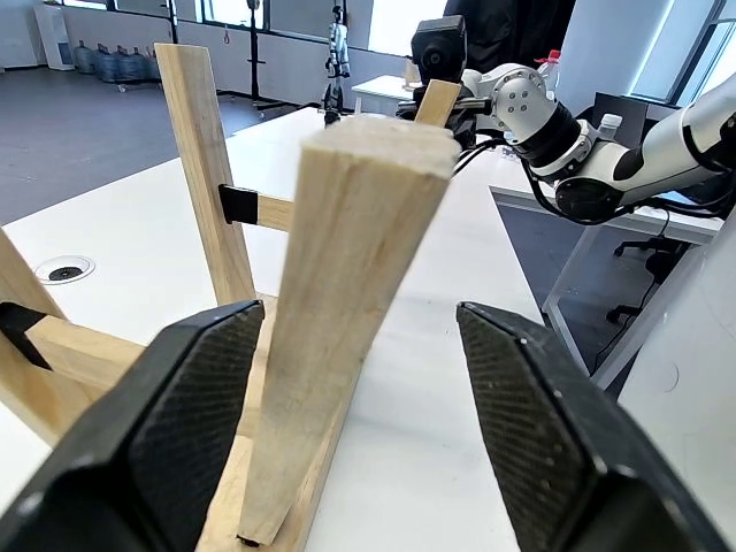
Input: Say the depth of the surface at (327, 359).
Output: about 9.2 centimeters
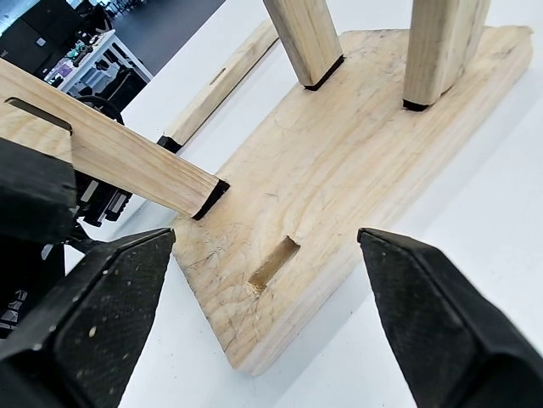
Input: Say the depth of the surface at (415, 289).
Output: about 6.5 centimeters
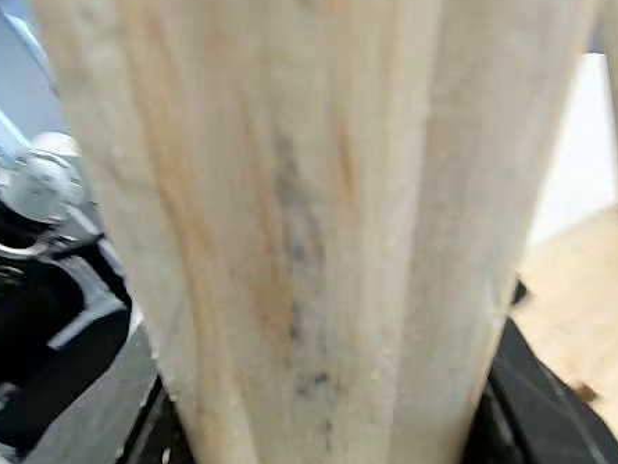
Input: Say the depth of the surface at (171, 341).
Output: about 5.4 centimeters
